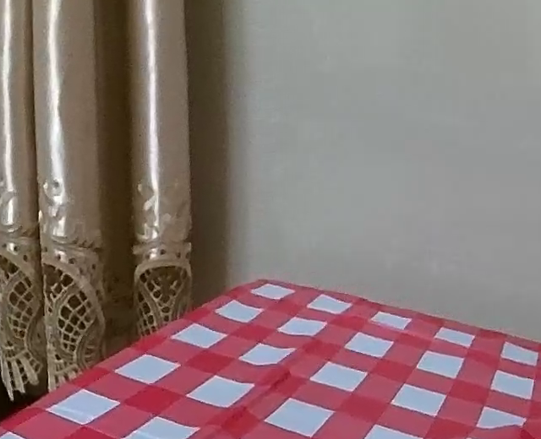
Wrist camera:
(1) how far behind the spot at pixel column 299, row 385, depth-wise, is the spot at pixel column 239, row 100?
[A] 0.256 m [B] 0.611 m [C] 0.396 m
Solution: [A] 0.256 m
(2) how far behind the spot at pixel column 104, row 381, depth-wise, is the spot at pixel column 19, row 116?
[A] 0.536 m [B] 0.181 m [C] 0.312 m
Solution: [B] 0.181 m
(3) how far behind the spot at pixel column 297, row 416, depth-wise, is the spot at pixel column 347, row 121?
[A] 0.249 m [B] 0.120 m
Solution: [A] 0.249 m
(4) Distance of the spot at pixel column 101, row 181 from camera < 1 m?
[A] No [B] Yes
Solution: [B] Yes
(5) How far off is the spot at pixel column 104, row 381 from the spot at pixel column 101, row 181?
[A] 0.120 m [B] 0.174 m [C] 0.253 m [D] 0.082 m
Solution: [C] 0.253 m
